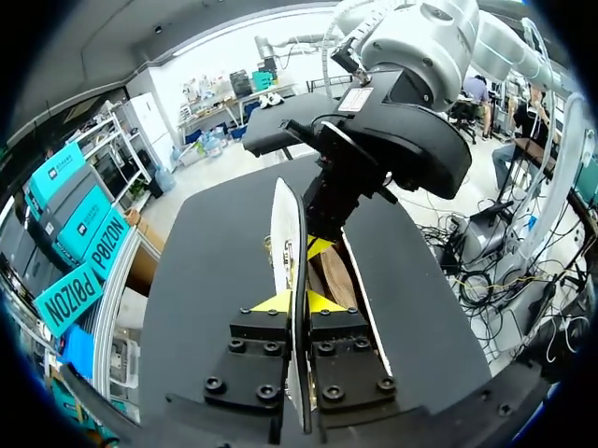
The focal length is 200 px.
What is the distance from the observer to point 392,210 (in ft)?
1.399

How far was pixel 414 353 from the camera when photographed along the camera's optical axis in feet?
0.702

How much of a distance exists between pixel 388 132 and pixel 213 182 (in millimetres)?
2829

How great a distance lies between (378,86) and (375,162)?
0.058 metres

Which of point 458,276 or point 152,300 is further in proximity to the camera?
point 458,276

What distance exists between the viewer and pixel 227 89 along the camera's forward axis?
3.511 metres

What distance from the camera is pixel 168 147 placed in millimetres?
3349

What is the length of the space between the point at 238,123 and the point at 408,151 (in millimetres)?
4560

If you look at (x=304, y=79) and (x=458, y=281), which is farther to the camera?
(x=304, y=79)

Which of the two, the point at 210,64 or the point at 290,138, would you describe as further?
the point at 210,64

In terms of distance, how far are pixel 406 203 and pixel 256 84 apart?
12.595 ft

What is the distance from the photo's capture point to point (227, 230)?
0.520 meters

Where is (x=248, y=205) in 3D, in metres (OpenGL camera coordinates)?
(-0.150, 0.050, -0.576)

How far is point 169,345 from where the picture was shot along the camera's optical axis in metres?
0.299

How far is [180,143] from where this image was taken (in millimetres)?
3678

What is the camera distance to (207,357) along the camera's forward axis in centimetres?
27.7

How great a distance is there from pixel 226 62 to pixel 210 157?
230.2 cm

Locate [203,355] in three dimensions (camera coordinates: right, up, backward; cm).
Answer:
(-18.2, -25.3, -28.2)

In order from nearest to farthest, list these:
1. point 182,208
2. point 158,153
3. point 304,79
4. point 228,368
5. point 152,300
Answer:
point 228,368 < point 152,300 < point 182,208 < point 158,153 < point 304,79

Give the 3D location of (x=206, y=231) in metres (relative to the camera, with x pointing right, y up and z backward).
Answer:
(-0.271, -0.025, -0.542)

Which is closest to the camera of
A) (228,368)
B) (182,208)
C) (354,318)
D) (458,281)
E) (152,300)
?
(228,368)

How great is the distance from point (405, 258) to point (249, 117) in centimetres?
436.5

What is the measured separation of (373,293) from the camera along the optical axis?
1.009ft
